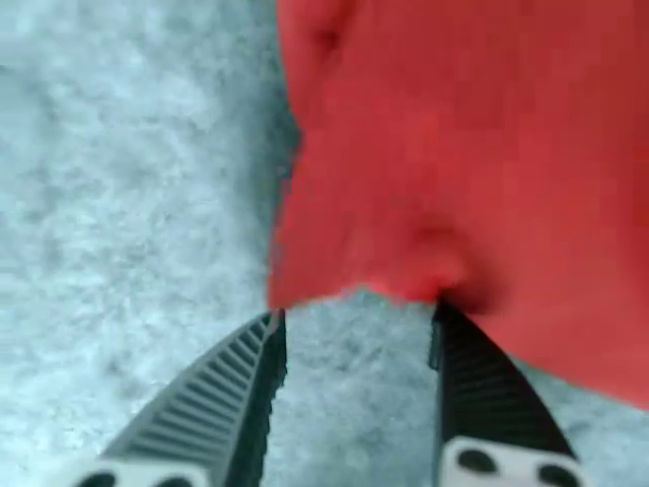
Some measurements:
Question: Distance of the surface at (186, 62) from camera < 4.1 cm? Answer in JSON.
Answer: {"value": false}

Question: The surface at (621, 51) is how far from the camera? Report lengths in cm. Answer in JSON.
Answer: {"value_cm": 8.9}

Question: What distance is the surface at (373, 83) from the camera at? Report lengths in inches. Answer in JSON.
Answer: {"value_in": 3.6}

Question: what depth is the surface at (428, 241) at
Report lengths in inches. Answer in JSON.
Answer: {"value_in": 4.5}

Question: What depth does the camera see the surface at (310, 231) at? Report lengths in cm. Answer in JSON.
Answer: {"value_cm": 11.2}

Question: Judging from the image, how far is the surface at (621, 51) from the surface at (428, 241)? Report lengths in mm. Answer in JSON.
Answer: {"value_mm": 55}

